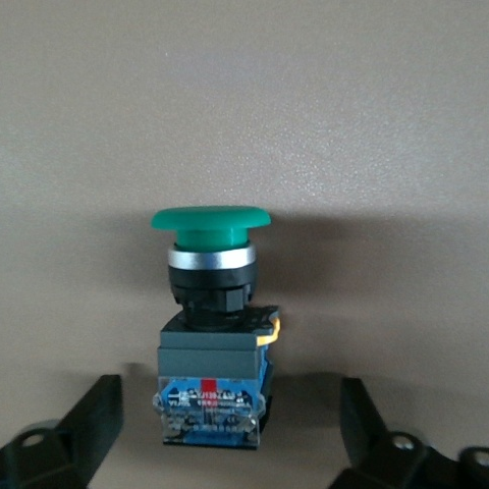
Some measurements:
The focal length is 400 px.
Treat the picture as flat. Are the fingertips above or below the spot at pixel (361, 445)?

Above.

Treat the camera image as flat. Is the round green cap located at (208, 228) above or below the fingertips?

Above.

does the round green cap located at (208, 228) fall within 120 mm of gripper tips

Yes.

